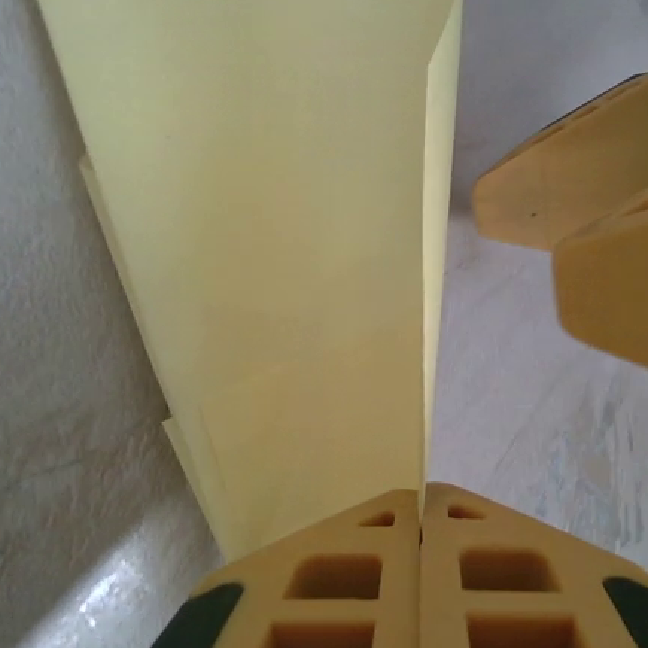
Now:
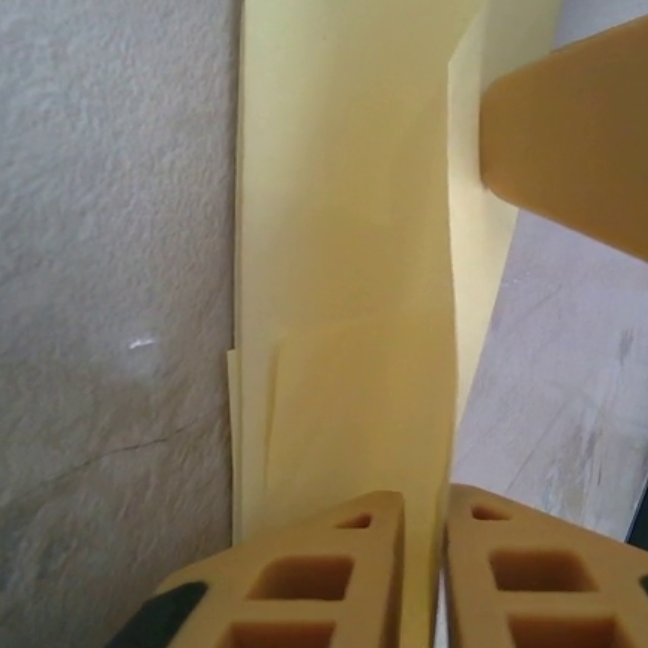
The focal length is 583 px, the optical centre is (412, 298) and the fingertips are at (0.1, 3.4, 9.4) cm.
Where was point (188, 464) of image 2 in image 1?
[107, 478]
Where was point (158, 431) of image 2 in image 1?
[72, 455]
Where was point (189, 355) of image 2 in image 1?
[90, 391]
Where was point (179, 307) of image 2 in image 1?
[71, 355]
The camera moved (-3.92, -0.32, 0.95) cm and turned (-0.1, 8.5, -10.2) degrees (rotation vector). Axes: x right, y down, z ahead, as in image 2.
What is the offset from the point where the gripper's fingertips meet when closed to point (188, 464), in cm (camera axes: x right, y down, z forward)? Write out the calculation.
Same point in image 1: (107, 478)
Lens distortion: small
Without the rotation = (107, 478) rotated by (0.1, -8.5, 10.2) degrees = (-44, 424)
Shift in x = -44 − 188 = -232 px
Pixels from centre = -44 − 412 = -456 px
Depth = (focal length × move right − pixels from centre × move ahead) / shift = (583 × (-3.92) − (-456) × 0.95) / (-232) = (-2285.36 − (-433.2)) / (-232) = -1852.16 / (-232) = 8.0 cm
Right of the camera = (x − centre x) × depth / focal length = (188 − 412) × 8.0 / 583 = -3.1 cm
Down from the camera = (y − centre y) × depth / focal length = (464 − 298) × 8.0 / 583 = 2.3 cm
From the fingertips = (right, down, depth) − fingertips = (-3.1, 2.3, 8.0) − (0.1, 3.4, 9.4) = (-3.2, -1.1, -1.4) cm
Between the fingers? maybe
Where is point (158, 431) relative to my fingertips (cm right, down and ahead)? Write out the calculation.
Same point in image 1: (72, 455)
Lens distortion: small
Without the rotation = (72, 455) rotated by (0.1, -8.5, 10.2) degrees = (-82, 393)
Shift in x = -82 − 158 = -240 px
Pixels from centre = -82 − 412 = -494 px
Depth = (focal length × move right − pixels from centre × move ahead) / shift = (583 × (-3.92) − (-494) × 0.95) / (-240) = (-2285.36 − (-469.3)) / (-240) = -1816.06 / (-240) = 7.6 cm
Right of the camera = (x − centre x) × depth / focal length = (158 − 412) × 7.6 / 583 = -3.3 cm
Down from the camera = (y − centre y) × depth / focal length = (431 − 298) × 7.6 / 583 = 1.7 cm
From the fingertips = (right, down, depth) − fingertips = (-3.3, 1.7, 7.6) − (0.1, 3.4, 9.4) = (-3.4, -1.7, -1.8) cm
Between the fingers? no
